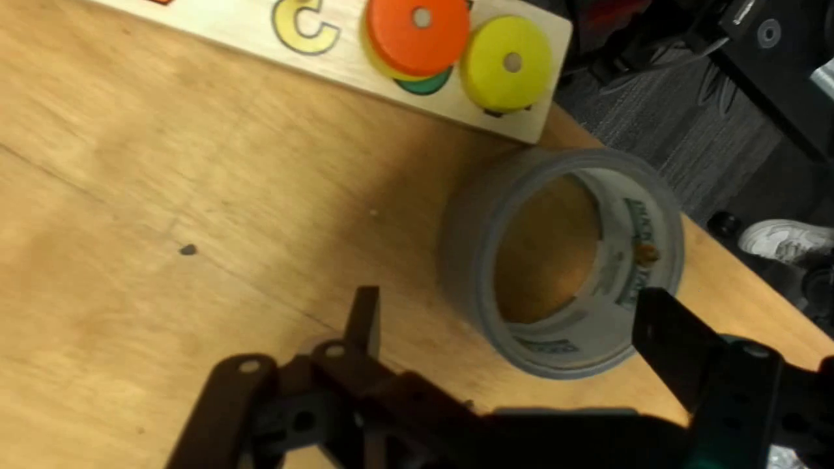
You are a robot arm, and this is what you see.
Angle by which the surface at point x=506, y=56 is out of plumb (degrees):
87
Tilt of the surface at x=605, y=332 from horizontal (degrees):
86
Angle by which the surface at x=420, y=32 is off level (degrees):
1
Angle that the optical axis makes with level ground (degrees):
73
